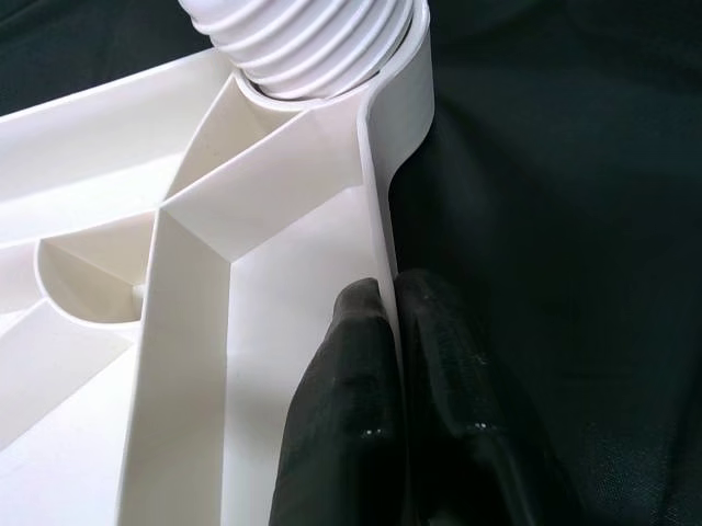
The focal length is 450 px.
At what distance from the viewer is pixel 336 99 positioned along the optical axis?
0.110 m

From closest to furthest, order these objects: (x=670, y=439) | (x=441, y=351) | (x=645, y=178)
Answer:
1. (x=441, y=351)
2. (x=670, y=439)
3. (x=645, y=178)

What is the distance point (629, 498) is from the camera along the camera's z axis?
3.23 inches

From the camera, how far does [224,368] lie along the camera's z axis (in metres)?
0.131

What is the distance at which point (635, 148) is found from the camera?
4.39 inches

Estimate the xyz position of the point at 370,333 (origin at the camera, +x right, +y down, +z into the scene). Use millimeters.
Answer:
(2, 11, 68)

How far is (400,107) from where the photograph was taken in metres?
0.115

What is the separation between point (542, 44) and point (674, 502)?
0.119 m

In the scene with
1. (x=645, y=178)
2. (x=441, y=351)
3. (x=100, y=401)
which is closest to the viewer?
(x=441, y=351)

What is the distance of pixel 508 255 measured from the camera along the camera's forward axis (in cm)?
11.1

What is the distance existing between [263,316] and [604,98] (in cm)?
11.4

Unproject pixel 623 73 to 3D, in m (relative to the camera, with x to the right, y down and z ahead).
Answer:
(0.073, -0.051, 0.120)

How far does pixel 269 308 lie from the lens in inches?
5.34

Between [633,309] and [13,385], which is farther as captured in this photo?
[13,385]

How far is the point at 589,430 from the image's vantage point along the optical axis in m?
0.089

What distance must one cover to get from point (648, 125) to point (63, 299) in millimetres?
167

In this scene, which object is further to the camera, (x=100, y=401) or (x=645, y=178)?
(x=100, y=401)

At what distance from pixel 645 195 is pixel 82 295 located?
15.6 centimetres

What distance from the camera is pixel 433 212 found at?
0.395 feet

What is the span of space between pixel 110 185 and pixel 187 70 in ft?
0.231

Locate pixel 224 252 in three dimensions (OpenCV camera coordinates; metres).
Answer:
(-0.043, -0.003, 0.145)

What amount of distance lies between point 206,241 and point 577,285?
0.104m
